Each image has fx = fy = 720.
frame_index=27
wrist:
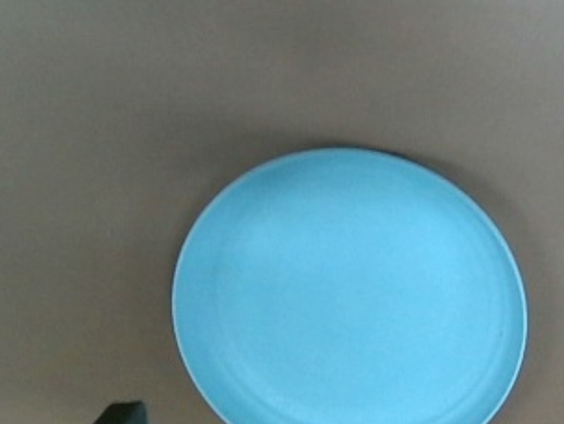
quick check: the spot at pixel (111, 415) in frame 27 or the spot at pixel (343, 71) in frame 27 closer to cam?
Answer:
spot at pixel (111, 415) in frame 27
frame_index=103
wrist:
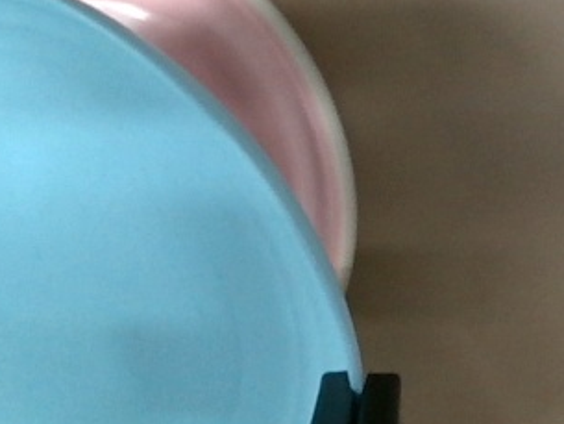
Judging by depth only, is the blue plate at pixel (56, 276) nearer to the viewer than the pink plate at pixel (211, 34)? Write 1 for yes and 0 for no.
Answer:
1
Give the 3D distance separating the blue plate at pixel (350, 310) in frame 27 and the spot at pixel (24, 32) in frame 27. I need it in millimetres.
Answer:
245
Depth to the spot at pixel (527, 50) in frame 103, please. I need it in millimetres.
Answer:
218
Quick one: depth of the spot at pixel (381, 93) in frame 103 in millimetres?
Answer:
242
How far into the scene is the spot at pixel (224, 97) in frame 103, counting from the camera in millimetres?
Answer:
242
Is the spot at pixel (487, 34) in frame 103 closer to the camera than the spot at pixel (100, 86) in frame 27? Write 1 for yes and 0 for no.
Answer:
1
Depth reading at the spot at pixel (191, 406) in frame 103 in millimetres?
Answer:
198
